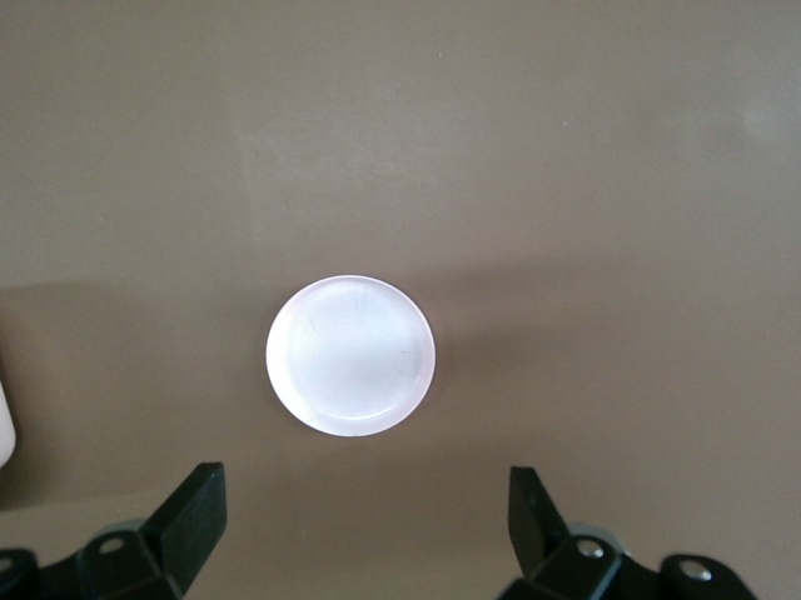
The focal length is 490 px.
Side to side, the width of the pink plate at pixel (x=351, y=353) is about 19cm.
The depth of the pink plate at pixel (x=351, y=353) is 55cm.
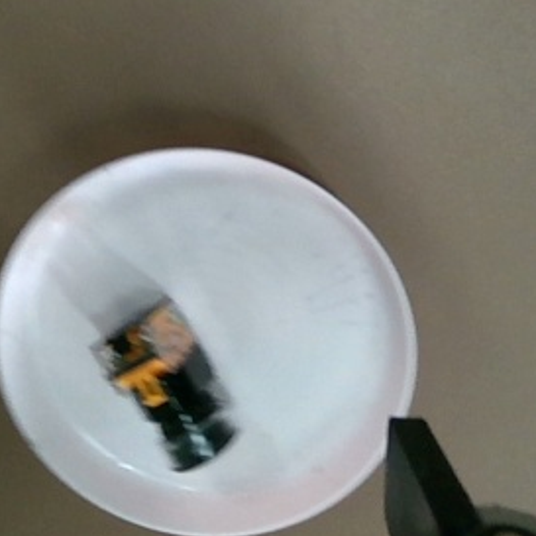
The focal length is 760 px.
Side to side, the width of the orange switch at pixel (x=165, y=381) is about 4cm.
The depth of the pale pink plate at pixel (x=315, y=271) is 34cm.
